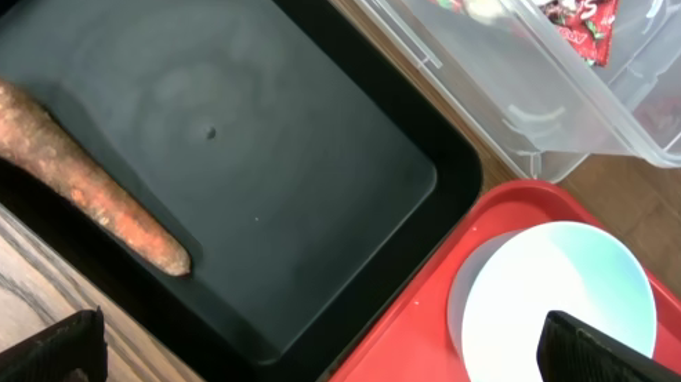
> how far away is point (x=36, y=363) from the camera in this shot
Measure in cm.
about 7.3 centimeters
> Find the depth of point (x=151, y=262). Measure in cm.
about 24.2 centimeters
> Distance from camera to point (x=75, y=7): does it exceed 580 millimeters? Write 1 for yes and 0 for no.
0
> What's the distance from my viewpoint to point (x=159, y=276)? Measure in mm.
about 256 millimeters
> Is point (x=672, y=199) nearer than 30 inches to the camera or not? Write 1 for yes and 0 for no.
1
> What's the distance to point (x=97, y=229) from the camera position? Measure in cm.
about 24.9 centimeters
